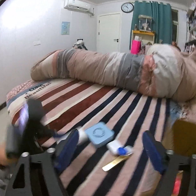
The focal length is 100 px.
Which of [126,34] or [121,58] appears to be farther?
[126,34]

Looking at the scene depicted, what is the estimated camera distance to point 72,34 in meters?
2.41

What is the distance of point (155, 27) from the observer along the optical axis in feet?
6.12

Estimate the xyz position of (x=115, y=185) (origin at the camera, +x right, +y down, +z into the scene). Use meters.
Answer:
(0.040, 0.235, 0.184)

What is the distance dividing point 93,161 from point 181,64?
0.63 m

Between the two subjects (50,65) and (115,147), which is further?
(50,65)

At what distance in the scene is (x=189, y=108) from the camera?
0.43 metres

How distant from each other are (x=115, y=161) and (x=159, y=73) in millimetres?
497

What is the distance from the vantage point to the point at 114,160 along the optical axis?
246 mm

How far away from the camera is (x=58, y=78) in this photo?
89.4 centimetres

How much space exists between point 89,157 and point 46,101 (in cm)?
44.5

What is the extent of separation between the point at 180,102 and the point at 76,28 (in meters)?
3.11

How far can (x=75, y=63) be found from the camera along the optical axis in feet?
2.38

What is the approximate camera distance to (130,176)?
0.20 metres

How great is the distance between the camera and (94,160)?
26.0 cm

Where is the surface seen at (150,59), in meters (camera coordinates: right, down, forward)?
(0.330, -0.260, 0.545)

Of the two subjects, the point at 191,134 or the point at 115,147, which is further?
the point at 115,147
